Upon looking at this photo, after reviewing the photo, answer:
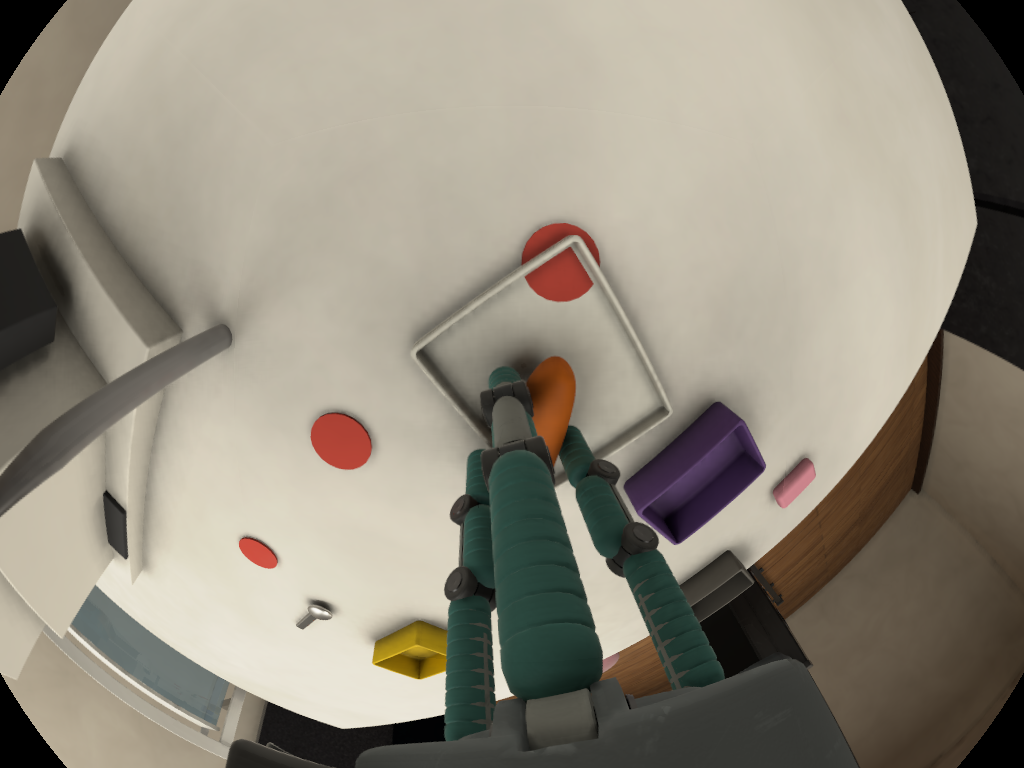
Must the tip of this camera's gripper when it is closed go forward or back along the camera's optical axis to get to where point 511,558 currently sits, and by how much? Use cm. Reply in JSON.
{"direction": "back", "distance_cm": 11.6}

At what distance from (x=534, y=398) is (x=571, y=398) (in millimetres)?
17

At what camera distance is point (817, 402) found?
0.228 meters

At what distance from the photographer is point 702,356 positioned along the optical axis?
19.8 centimetres

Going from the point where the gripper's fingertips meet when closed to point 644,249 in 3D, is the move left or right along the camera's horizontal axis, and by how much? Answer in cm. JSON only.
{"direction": "right", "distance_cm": 6.6}

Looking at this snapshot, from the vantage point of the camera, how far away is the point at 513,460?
0.276 feet

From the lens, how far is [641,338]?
18.9 cm

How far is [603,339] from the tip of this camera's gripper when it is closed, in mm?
69

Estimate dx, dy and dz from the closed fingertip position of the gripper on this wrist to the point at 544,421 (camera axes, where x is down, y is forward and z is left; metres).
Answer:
(-0.012, -0.018, -0.010)

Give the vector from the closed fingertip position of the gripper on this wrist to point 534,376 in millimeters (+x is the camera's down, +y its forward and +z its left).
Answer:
(-31, -17, -6)

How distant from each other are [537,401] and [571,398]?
0.051ft

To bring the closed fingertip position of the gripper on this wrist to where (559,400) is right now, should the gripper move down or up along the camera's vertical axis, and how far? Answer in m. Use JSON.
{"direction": "up", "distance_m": 0.021}

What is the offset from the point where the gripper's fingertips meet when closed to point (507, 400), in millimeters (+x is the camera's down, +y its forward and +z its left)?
(-22, -49, 6)

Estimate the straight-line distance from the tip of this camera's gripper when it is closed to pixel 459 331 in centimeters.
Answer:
6.2

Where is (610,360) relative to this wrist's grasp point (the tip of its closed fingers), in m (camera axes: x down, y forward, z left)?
(-0.041, 0.015, -0.050)

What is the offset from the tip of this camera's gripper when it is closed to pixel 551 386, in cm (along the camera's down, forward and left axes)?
(-2.7, -2.4, -1.2)

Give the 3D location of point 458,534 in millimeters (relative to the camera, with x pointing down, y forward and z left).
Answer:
(107, 234, 38)

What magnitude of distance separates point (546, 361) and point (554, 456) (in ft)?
0.153

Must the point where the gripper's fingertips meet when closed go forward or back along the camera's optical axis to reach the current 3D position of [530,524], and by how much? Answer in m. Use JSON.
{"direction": "back", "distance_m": 0.111}

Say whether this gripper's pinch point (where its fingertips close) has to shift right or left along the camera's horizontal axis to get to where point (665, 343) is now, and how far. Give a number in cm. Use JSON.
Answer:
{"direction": "right", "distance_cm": 8.5}
